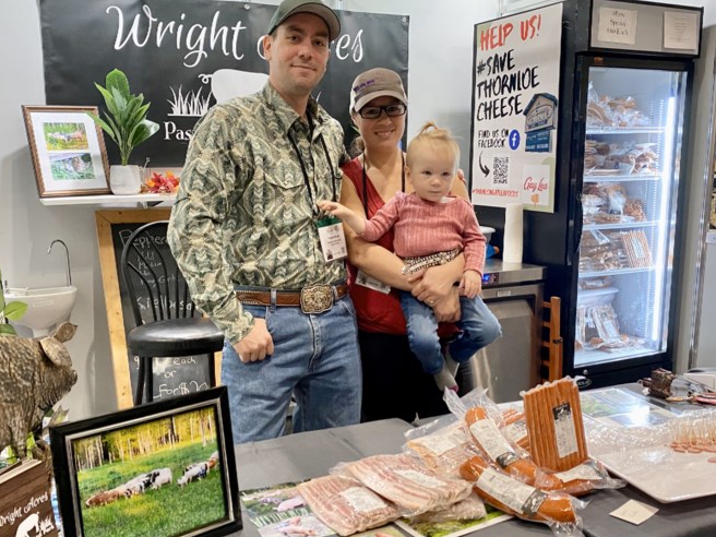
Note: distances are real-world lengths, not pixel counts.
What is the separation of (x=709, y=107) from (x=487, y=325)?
2.58 m

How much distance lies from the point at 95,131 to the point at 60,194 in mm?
397

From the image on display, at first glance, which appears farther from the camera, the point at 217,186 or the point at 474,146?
the point at 474,146

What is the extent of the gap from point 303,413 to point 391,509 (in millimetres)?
781

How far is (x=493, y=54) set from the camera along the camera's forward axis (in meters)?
4.26

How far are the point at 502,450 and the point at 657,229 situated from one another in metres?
3.33

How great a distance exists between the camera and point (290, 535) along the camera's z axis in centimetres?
121

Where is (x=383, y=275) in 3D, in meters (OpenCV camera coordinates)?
(0.08, 0.02, 2.05)

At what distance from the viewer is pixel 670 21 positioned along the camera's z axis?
3.86m

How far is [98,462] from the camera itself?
42.1 inches

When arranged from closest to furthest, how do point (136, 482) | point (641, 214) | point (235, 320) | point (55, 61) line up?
point (136, 482), point (235, 320), point (55, 61), point (641, 214)

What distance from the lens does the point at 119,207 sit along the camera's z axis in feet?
12.3

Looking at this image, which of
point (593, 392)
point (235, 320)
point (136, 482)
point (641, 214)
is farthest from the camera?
point (641, 214)

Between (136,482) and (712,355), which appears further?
(712,355)

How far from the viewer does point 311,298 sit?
1.85 metres

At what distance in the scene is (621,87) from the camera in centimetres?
434

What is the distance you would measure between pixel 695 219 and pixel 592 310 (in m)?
0.88

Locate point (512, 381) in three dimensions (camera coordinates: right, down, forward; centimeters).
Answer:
(92, 68, 405)

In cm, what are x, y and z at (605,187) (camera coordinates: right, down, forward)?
(158, -52, 437)

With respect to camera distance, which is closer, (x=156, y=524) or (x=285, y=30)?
(x=156, y=524)

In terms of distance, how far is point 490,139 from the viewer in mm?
4327

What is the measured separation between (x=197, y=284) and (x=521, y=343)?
2.72m

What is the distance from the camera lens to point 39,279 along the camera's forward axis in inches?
142
